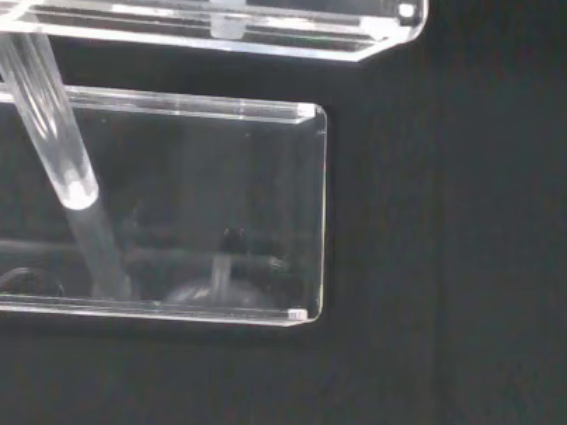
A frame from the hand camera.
How far is pixel (115, 282) from where the picture was taken?
~33.5 cm
How far is it from pixel (406, 117) over to pixel (115, 282)?
~14.3 cm
Pixel (407, 220) is how far from the camera?
~35.6 cm
Estimate the distance from the camera to pixel (406, 117).
~37.4 cm
I'd like the distance from the camera to pixel (164, 271).
~33.8 cm
Give me the depth of pixel (507, 358).
~33.8 cm
What is the Euclidean distance between pixel (407, 220) and pixel (507, 358)?
~6.8 cm
From the camera's point of view, is pixel (362, 167) more than 10 cm away? Write 1 for yes and 0 for no.
1
